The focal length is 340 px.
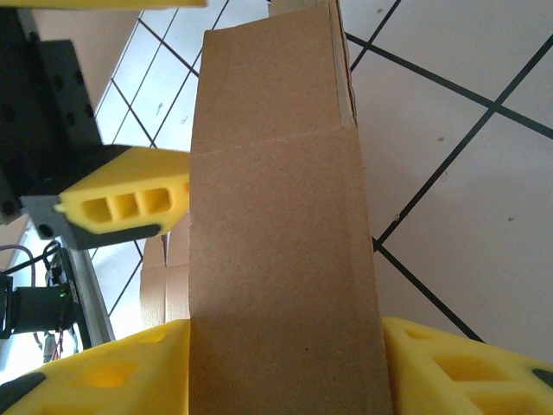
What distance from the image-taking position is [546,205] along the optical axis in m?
0.162

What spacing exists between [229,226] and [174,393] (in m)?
0.042

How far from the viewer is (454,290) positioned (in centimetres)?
18.2

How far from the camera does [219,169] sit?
0.098m

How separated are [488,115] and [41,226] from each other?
8.91 inches

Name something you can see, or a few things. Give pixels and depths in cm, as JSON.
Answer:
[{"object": "white gridded tabletop", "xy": [458, 173], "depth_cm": 19.0}, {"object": "tall brown cardboard strip", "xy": [281, 260], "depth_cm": 8.6}]

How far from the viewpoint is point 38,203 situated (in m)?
0.134

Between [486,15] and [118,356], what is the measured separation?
242 millimetres

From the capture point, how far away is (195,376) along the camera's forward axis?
0.277 feet

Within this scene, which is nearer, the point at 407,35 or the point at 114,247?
the point at 407,35

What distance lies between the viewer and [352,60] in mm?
247

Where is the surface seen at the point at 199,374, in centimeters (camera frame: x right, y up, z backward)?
(-1.9, -4.1, -8.4)

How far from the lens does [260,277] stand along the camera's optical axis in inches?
3.39

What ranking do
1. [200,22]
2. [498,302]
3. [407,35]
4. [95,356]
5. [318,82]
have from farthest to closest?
[200,22]
[407,35]
[498,302]
[318,82]
[95,356]

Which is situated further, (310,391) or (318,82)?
(318,82)

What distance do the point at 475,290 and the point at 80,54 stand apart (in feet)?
2.183

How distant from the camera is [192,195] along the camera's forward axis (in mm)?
98

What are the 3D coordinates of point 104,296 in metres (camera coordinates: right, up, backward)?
(-0.220, -0.110, -0.436)
